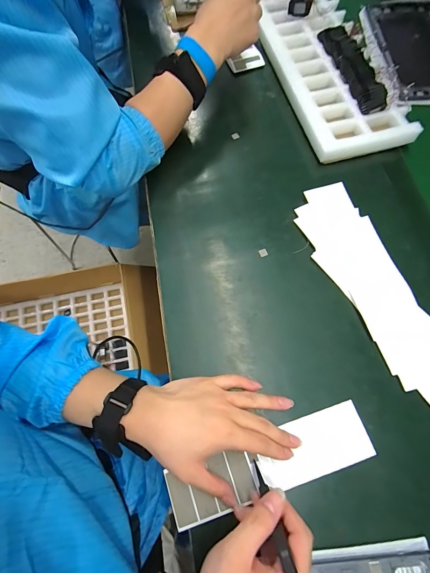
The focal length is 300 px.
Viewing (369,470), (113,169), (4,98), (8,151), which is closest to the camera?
(4,98)

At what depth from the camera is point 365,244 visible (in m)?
0.399

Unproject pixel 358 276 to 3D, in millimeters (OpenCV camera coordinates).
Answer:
(181, -13, 385)

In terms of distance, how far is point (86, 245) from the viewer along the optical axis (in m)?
1.175

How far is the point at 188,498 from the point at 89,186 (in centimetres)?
38.0

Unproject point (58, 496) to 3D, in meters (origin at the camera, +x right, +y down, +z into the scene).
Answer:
(-0.127, 0.169, 0.234)

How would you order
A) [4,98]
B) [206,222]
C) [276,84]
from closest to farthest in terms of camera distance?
[4,98] < [206,222] < [276,84]

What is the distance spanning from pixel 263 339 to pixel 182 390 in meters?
0.117

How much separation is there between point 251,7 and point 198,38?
91 millimetres

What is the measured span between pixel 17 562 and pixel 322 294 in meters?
0.372

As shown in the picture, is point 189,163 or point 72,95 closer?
point 72,95

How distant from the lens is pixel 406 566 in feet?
0.940

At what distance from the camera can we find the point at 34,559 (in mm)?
210

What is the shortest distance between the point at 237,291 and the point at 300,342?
0.100 meters

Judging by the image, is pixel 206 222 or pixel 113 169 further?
pixel 206 222

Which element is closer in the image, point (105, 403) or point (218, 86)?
point (105, 403)

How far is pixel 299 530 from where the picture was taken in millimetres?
246

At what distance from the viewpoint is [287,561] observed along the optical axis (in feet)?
0.742

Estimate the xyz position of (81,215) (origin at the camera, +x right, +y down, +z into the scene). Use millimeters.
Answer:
(-293, -154, 632)

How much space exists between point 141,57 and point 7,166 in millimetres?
318

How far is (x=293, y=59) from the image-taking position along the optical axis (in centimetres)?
50.2

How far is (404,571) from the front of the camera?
28.8cm

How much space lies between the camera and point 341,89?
1.572 feet
